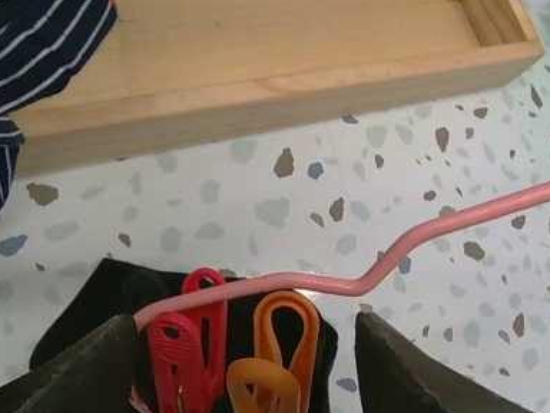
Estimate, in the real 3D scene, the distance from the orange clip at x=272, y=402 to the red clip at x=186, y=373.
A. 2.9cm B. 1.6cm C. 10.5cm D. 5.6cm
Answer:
A
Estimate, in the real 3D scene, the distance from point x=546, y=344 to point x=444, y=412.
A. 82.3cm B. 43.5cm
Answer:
B
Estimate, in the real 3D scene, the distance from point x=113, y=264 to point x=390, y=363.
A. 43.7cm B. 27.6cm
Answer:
B
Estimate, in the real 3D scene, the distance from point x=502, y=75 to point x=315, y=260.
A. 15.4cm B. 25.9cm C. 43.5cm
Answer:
B
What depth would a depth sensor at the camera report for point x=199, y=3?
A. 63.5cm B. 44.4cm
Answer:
B
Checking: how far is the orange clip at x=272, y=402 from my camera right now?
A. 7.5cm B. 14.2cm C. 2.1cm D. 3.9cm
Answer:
B
